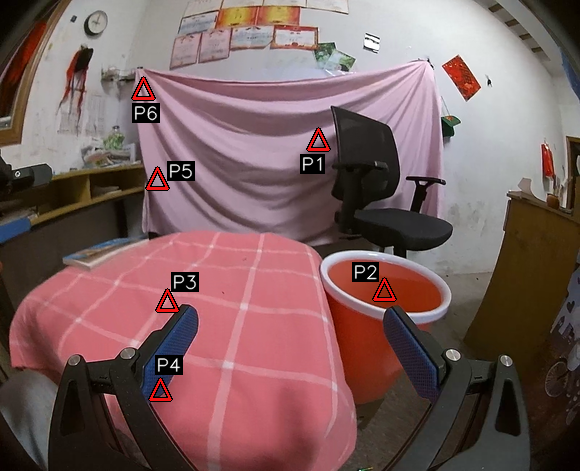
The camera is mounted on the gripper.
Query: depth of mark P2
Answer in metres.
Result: About 0.516 metres
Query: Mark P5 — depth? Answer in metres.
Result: About 1.065 metres
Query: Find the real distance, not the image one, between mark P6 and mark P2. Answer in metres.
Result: About 1.581 metres
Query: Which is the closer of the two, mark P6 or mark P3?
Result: Mark P3
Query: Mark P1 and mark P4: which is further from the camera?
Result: Mark P1
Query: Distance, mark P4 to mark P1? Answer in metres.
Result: About 1.227 metres
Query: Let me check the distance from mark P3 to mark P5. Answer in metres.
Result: About 1.087 metres
